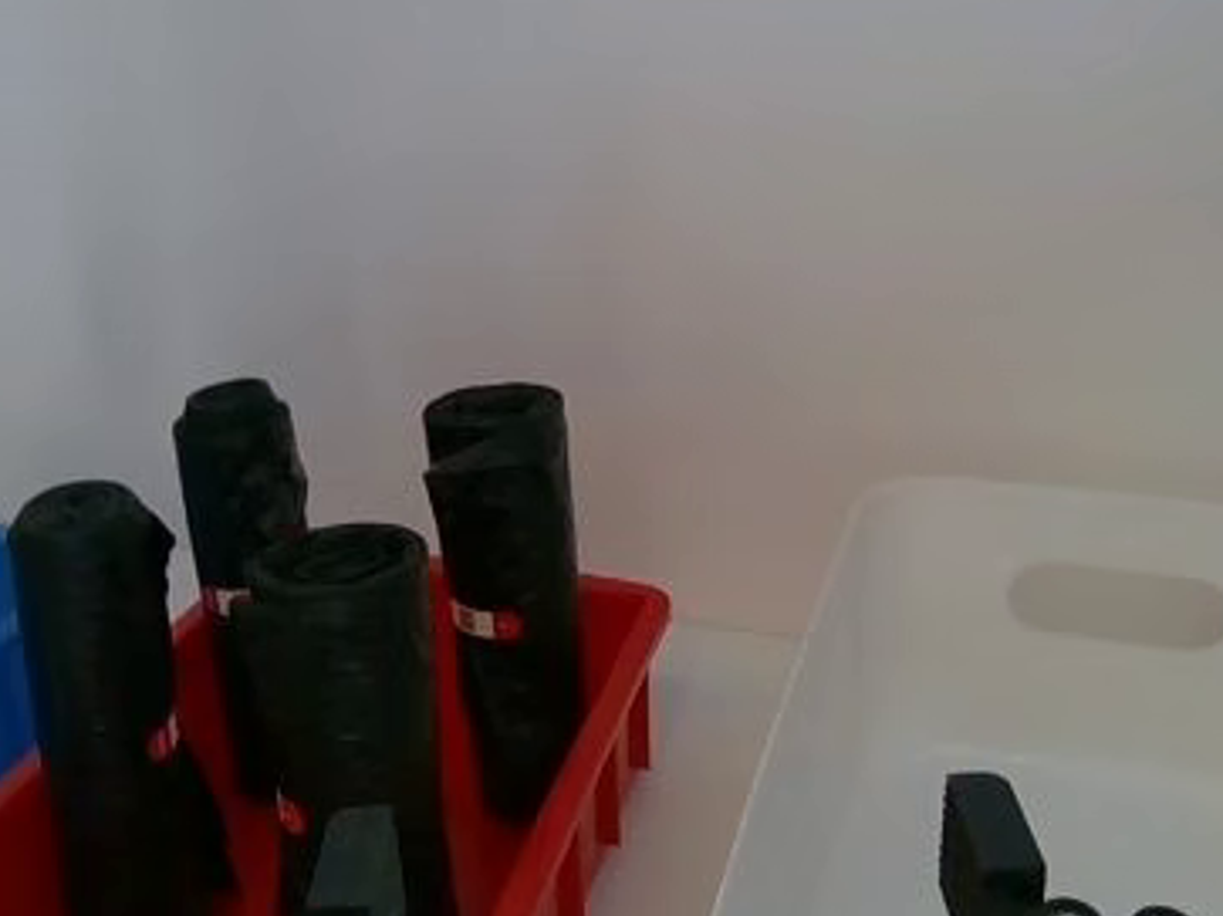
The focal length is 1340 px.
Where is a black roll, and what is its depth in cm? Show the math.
Position in the image: (146, 870)
Opposite edges: (38, 742), (175, 719)
Apparent size = sqrt((175 - 38)^2 + (742 - 719)^2) = 139 px
Physical size ≈ 3.8 cm
Depth = focal length * physical size / apparent size = 1340 * 3.8 / 139 = 36.6 cm
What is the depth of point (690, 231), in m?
0.56
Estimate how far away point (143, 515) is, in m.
0.37
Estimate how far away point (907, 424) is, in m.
0.56
